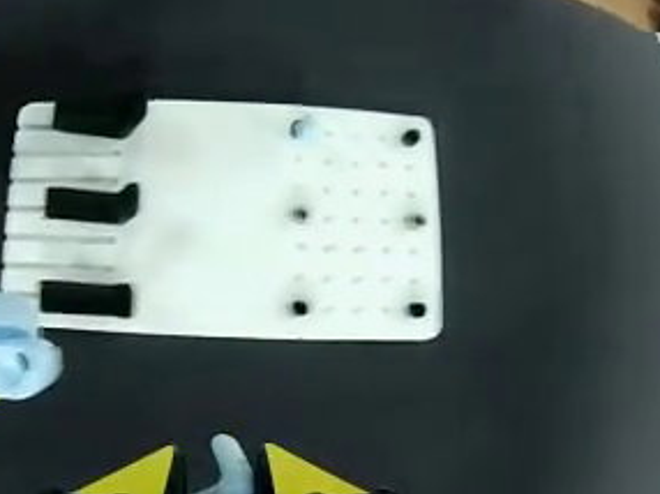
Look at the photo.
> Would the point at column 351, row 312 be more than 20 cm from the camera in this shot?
yes
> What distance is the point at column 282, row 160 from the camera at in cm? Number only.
32.2
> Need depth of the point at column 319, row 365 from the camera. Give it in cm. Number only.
31.6
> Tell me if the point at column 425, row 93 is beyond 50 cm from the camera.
no
